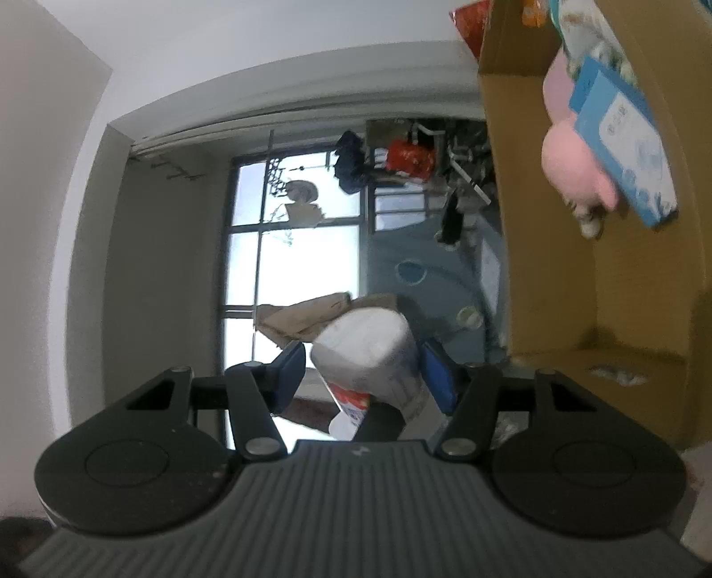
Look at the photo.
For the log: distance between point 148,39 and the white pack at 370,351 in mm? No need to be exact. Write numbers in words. Two thousand seven hundred seventeen millimetres.
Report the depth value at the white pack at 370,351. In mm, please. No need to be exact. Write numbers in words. One hundred seventeen millimetres.
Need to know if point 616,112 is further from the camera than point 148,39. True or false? False.
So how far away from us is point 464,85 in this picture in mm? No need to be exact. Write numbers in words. One thousand three hundred eighty-eight millimetres.
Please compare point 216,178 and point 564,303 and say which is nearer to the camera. Point 564,303.
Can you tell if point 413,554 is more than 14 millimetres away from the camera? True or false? True.
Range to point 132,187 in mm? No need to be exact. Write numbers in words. Two thousand two hundred forty-nine millimetres.
